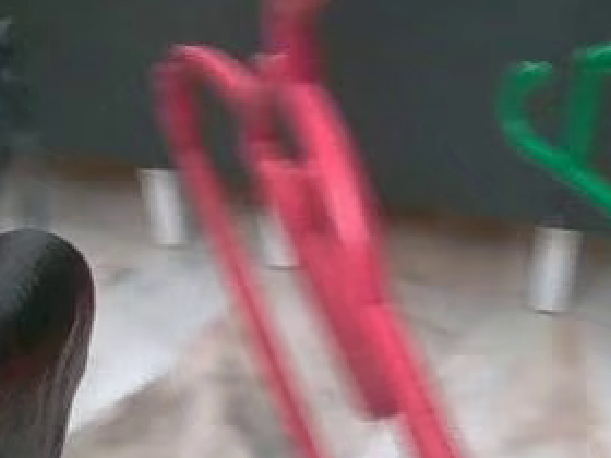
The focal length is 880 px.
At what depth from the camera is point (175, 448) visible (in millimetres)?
1034

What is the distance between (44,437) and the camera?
0.087 meters

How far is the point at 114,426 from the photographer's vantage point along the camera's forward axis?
3.503ft

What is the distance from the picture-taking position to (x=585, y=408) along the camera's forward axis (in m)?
1.033

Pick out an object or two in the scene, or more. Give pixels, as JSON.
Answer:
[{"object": "red hanger", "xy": [343, 286]}]
